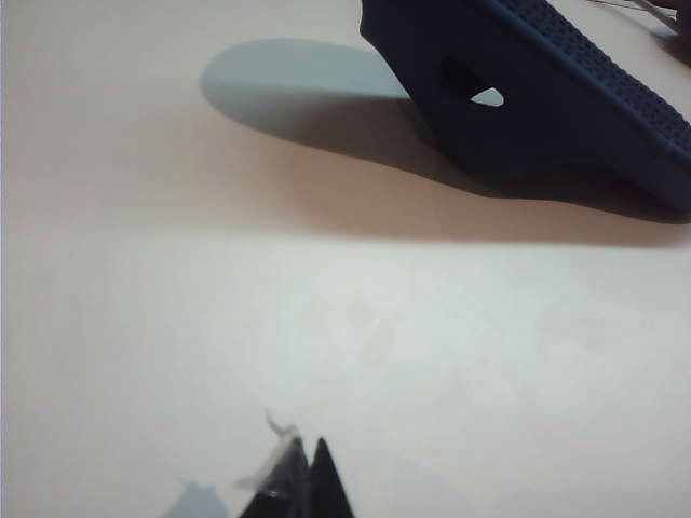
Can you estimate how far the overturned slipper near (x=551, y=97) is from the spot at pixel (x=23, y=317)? 22.7cm
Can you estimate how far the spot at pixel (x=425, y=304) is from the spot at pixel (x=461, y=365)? 2.9cm
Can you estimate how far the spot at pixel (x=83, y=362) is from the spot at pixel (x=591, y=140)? 23.0cm
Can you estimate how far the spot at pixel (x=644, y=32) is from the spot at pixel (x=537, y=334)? 40.1cm
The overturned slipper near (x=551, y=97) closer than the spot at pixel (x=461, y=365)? No
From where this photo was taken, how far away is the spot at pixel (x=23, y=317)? 16.8cm
